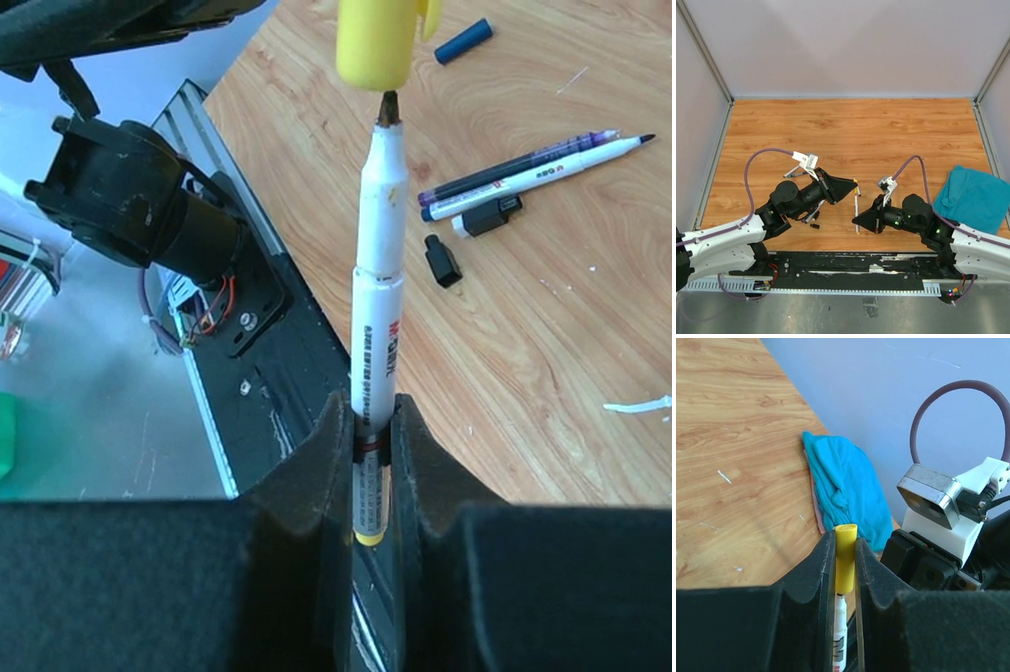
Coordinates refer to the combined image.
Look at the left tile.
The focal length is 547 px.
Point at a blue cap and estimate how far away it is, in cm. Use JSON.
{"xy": [461, 41], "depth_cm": 36.9}
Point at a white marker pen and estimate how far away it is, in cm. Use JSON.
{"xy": [383, 266], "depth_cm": 9.9}
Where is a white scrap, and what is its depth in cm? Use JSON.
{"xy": [646, 405], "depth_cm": 23.9}
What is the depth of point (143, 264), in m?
0.388
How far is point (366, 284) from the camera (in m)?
0.102
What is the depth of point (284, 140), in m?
0.482
